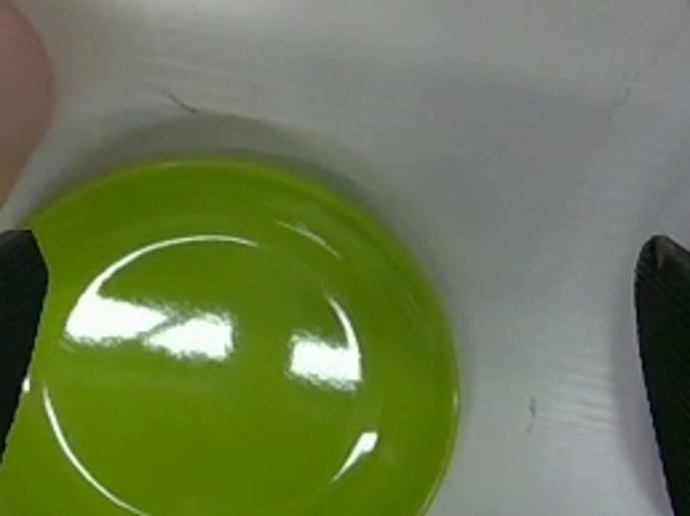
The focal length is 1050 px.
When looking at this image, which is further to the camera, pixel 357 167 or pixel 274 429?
pixel 274 429

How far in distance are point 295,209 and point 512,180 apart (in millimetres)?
66

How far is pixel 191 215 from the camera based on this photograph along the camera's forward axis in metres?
0.307

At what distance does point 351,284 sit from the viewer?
0.318 m

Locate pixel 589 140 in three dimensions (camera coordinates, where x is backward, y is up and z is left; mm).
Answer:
(-313, 36, -74)

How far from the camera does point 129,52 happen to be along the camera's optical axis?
0.301 meters

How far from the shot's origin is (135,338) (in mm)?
323

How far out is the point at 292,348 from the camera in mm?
326

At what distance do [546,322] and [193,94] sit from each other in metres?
0.130

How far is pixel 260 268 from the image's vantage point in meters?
0.317

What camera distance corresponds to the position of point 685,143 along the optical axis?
0.314 metres

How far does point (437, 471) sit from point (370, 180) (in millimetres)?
93

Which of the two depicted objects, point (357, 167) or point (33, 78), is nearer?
point (33, 78)

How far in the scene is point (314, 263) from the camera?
1.037 feet

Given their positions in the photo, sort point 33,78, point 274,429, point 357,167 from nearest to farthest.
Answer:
point 33,78, point 357,167, point 274,429

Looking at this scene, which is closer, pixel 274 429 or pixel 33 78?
pixel 33 78

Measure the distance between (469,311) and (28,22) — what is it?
6.19 inches

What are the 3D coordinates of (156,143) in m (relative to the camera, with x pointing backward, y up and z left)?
(-0.310, 0.034, 0.055)

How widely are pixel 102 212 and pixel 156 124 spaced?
0.098 feet

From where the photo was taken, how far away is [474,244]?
1.060 ft

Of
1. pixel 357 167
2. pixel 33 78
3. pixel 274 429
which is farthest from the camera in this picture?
pixel 274 429

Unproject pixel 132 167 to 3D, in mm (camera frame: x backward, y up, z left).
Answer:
(-311, 27, 63)

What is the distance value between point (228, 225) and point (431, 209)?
61 mm
